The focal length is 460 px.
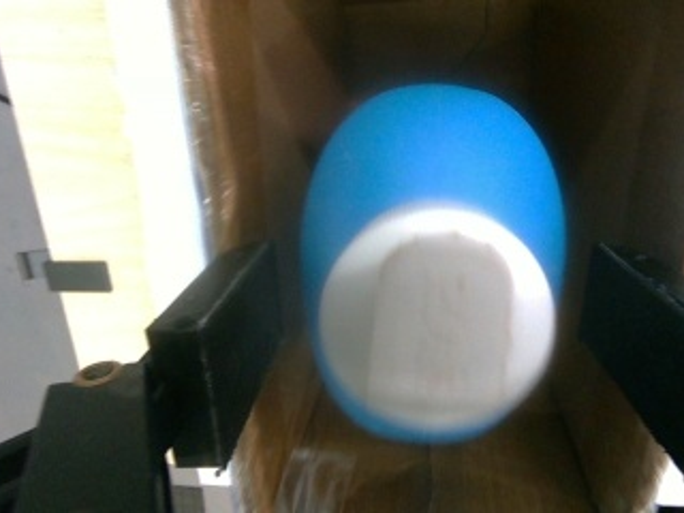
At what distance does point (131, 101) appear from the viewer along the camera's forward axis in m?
0.272

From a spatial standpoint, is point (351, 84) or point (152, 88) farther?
point (152, 88)

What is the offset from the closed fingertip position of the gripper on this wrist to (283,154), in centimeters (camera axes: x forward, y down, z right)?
(2.2, -3.5, -3.7)

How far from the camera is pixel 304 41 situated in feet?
0.494

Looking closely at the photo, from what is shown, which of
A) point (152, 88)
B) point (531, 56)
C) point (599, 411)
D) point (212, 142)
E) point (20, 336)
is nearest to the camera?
point (212, 142)

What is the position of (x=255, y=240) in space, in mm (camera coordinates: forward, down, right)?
(98, -3, -18)

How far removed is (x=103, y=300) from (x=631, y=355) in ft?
1.072

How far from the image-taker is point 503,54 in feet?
0.728

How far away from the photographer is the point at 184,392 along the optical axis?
2.66 inches

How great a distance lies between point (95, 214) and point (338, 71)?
19.2 cm

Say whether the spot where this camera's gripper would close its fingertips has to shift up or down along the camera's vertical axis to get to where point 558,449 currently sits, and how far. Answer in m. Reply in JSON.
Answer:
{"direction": "down", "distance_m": 0.055}

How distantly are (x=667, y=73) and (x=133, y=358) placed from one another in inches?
13.56

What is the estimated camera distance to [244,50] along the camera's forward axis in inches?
4.11

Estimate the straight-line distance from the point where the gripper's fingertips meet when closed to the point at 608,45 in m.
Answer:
0.089

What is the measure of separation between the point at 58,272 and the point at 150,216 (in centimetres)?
8.6

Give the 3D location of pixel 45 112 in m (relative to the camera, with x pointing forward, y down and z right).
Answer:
(0.292, -0.087, -0.176)

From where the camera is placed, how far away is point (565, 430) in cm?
14.6

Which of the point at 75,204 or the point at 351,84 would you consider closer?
the point at 351,84

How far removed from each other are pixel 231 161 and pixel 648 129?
0.310 feet

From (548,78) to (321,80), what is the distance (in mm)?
96

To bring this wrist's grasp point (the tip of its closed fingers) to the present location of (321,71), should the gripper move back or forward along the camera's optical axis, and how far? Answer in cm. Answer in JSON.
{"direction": "forward", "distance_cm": 6.4}

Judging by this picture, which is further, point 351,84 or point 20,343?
point 20,343

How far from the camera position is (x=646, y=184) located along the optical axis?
100 millimetres

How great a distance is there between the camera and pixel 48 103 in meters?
0.289

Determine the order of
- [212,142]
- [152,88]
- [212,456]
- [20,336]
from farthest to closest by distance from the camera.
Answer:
1. [20,336]
2. [152,88]
3. [212,142]
4. [212,456]

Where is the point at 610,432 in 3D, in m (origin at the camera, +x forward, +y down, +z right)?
(0.113, 0.045, 0.069)

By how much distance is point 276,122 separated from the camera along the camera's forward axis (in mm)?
127
